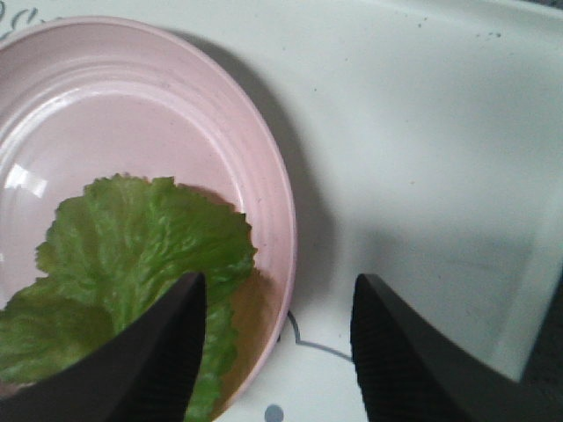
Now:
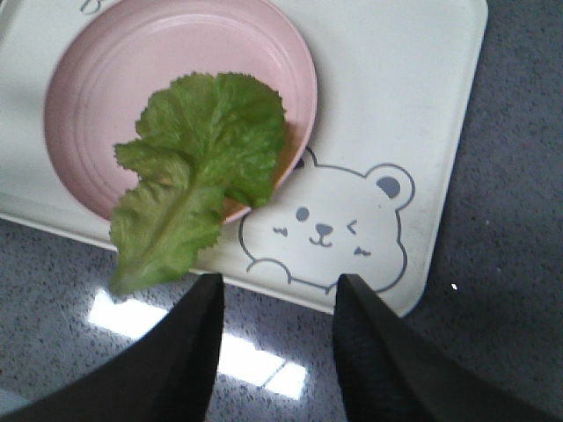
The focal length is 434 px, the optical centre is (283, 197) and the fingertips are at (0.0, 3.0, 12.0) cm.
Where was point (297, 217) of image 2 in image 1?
[267, 419]
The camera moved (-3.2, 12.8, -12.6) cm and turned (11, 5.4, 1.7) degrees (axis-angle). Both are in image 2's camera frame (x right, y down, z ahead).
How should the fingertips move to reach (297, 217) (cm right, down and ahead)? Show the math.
In image 1: (267, 419)
Lens distortion: small
Without the rotation = (267, 419) rotated by (-11, -5.4, -1.7) degrees = (230, 541)
Shift in y = 541 - 217 = 324 px
Pixels from centre = 541 - 197 = 344 px
Depth = (focal length · move down - pixels from centre · move ahead) / shift = (434 · 12.8 - 344 · (-12.6)) / 324 = (5555.2 - (-4334.4)) / 324 = 9889.6 / 324 = 30.5 cm
Right of the camera = (x - centre x) · depth / focal length = (297 - 283) · 30.5 / 434 = 1.0 cm
Down from the camera = (y - centre y) · depth / focal length = (217 - 197) · 30.5 / 434 = 1.4 cm
Offset = (right, down, depth) - fingertips = (1.0, 1.4, 30.5) - (0.0, 3.0, 12.0) = (1.0, -1.6, 18.5) cm
Between the fingers? no
